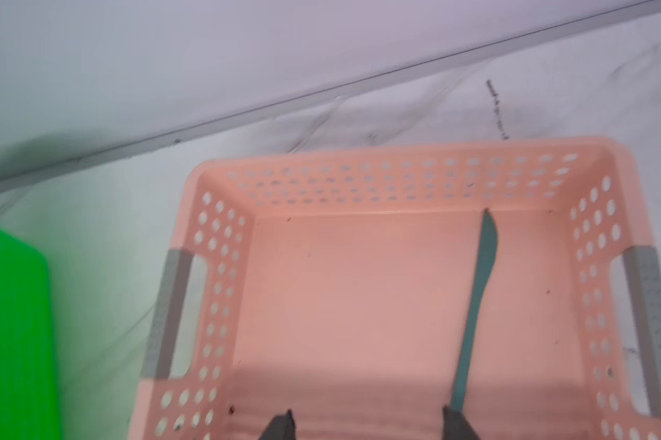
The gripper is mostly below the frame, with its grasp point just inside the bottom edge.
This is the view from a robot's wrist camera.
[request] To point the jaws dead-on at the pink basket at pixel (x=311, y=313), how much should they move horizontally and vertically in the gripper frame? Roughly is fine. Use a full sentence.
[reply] The in-plane displacement from the gripper axis to the pink basket at pixel (x=311, y=313) amounts to 4cm left and 10cm down.
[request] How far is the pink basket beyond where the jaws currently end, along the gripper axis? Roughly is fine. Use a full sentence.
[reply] The forward distance from the fingertips along the tool axis to the pink basket is 17cm.
